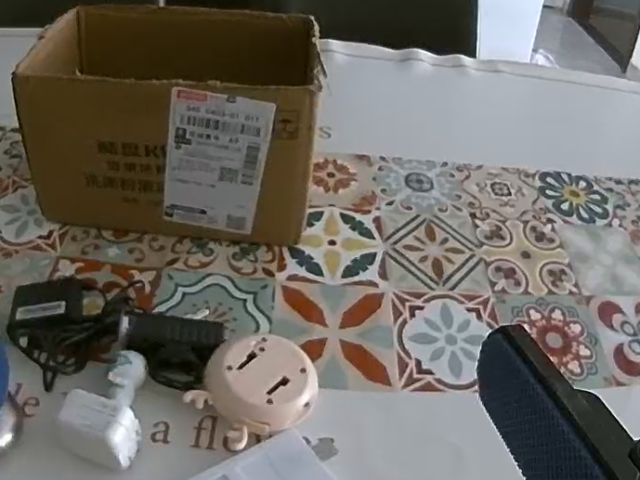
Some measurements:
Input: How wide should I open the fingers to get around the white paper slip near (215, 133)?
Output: 73 millimetres.
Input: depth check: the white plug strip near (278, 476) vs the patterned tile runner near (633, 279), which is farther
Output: The patterned tile runner.
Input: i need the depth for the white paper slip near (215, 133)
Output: 416 millimetres.
